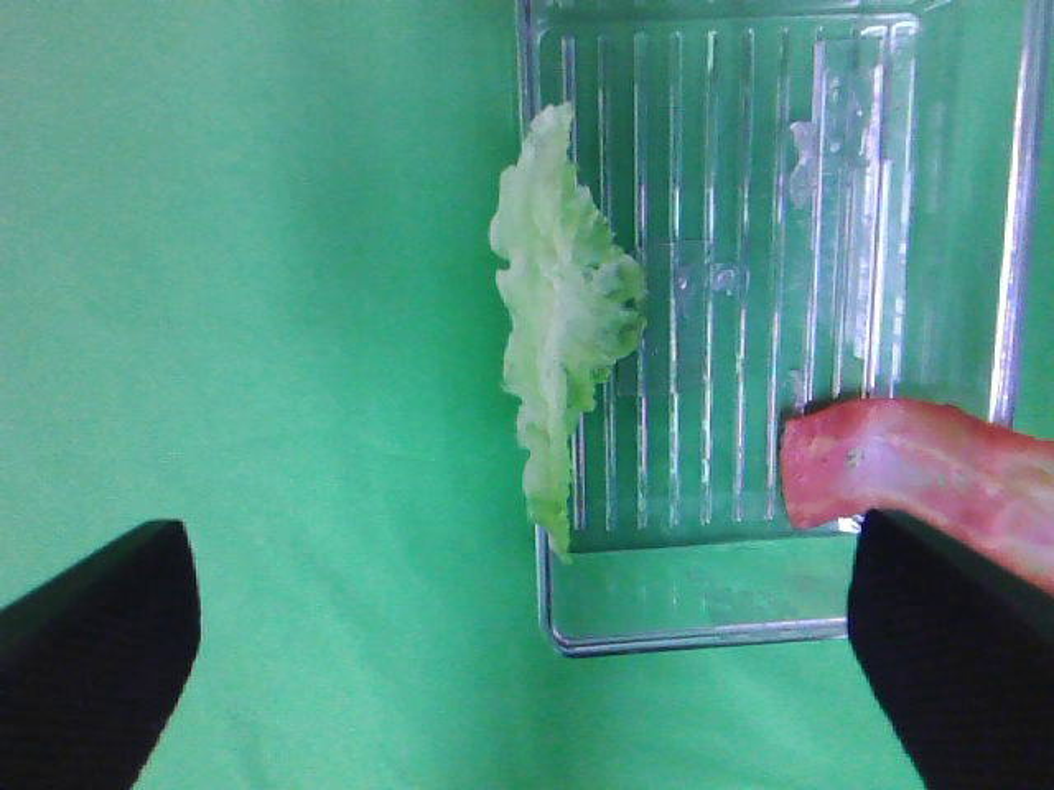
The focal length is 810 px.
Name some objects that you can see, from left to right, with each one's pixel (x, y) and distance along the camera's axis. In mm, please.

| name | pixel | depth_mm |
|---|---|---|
| green lettuce leaf | [572, 297] | 256 |
| clear plastic tray | [820, 201] | 260 |
| red meat slice | [985, 486] | 232 |

